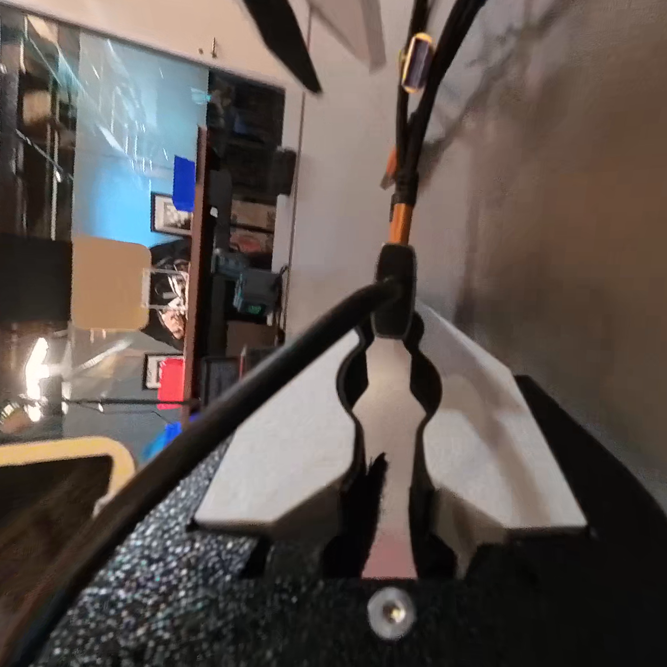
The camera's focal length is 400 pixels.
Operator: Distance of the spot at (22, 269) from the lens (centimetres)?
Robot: Close to 143.9 cm.
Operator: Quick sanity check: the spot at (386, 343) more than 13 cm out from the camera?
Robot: Yes.
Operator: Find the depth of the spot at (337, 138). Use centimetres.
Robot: I'd estimate 33.8 cm.
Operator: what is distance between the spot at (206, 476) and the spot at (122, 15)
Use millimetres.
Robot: Somewhere around 4594 mm.
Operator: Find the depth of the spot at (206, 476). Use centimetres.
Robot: Roughly 7.4 cm from the viewpoint.
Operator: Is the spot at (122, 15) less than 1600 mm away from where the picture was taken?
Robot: No.
